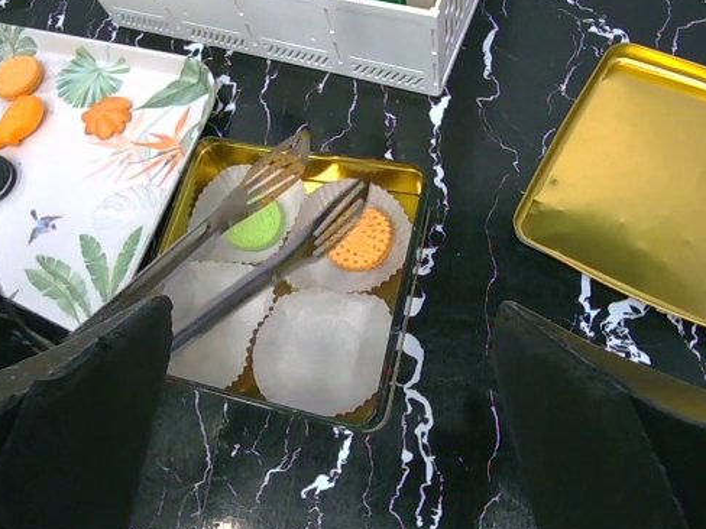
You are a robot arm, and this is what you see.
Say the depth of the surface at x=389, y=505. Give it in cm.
35.5 cm
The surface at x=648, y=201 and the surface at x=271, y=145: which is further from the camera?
the surface at x=271, y=145
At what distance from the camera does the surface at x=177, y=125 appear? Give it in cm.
47.1 cm
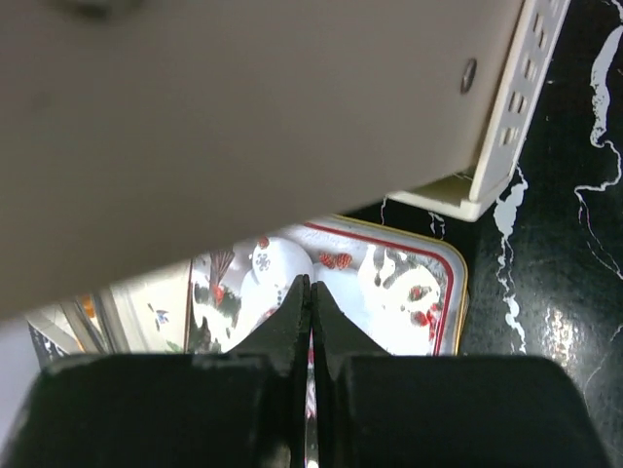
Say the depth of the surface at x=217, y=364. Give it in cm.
3.3 cm
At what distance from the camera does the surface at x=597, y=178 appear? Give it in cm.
17.2 cm
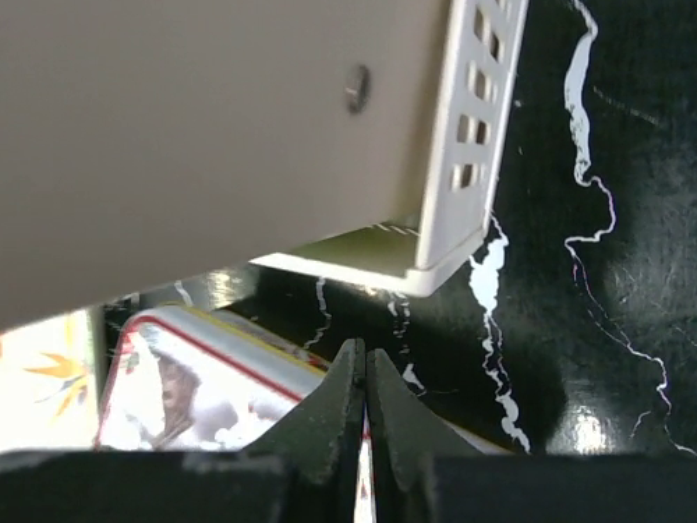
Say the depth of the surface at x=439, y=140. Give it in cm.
11.4 cm
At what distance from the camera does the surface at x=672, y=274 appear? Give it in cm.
18.0 cm
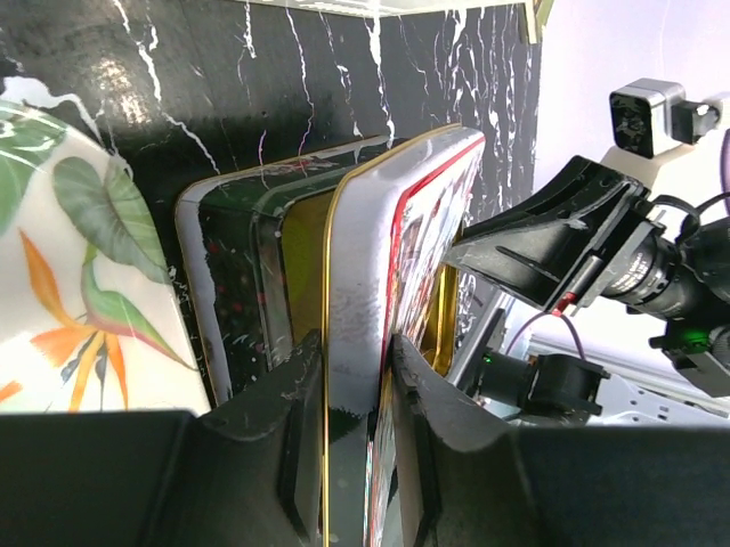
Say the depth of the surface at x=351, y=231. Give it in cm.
10.7 cm
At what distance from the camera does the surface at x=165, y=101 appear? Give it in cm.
16.0 cm
